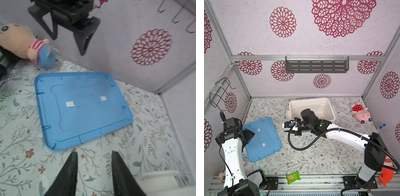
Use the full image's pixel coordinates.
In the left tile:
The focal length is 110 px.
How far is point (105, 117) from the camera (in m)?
0.397
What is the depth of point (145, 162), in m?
0.374
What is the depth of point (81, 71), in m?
0.481
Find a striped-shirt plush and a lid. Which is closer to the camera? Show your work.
Striped-shirt plush: pixel (24, 44), depth ≈ 33.0 cm
Lid: pixel (81, 108), depth ≈ 37.6 cm
Depths: 33.0 < 37.6
Closer: striped-shirt plush
